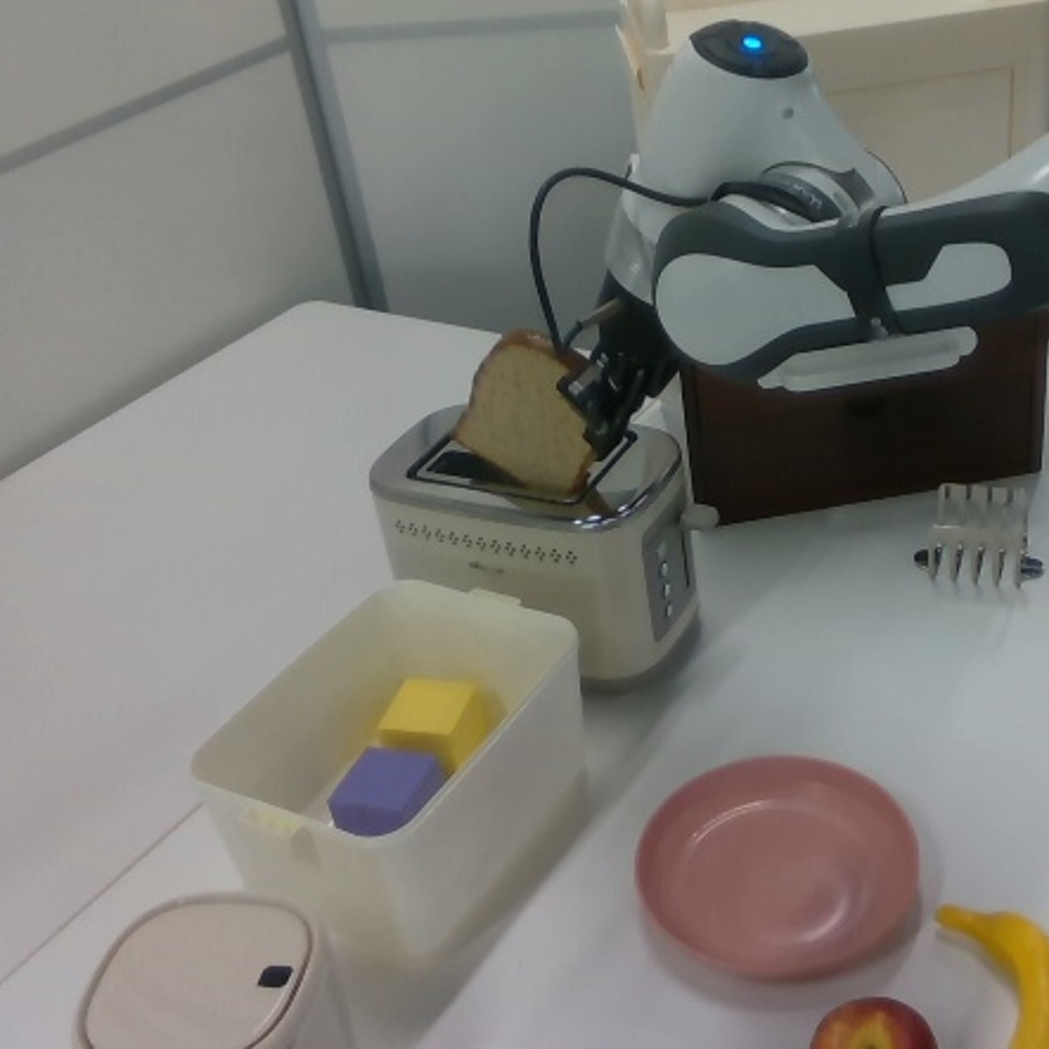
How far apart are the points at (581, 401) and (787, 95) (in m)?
0.274
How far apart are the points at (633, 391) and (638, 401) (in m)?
0.035
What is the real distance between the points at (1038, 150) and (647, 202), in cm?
27.6
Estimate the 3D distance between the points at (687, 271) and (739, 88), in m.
0.117
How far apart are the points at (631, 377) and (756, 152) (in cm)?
22.6
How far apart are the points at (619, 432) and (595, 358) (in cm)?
10.7
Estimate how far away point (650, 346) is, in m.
0.976
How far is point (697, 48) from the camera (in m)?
0.832
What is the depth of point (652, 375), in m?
1.044
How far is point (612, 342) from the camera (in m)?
0.985
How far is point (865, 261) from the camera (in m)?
0.732
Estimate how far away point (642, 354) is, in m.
0.982
